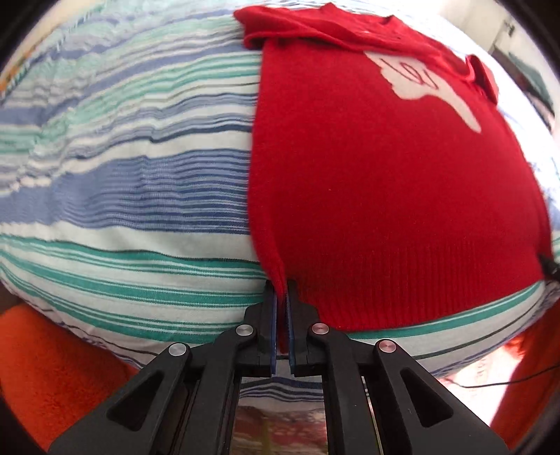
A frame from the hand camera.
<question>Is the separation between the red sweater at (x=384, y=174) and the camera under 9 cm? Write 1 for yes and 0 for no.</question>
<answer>0</answer>
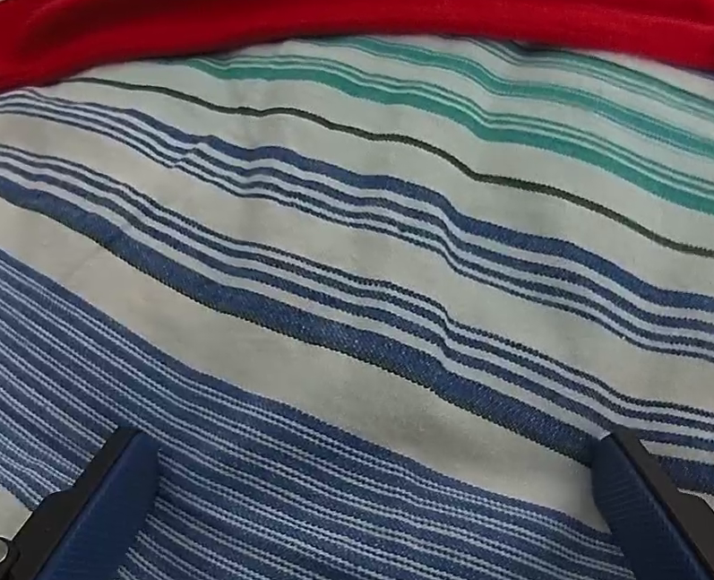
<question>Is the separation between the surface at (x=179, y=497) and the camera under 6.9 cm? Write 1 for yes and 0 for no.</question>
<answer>0</answer>
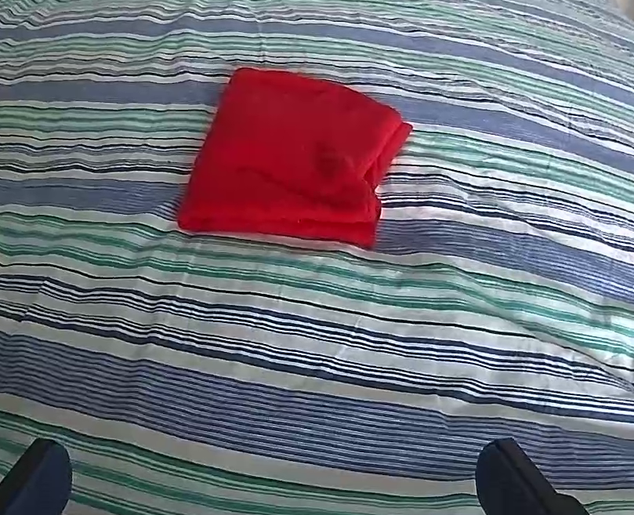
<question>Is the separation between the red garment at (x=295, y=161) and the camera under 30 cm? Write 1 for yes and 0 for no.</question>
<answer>0</answer>
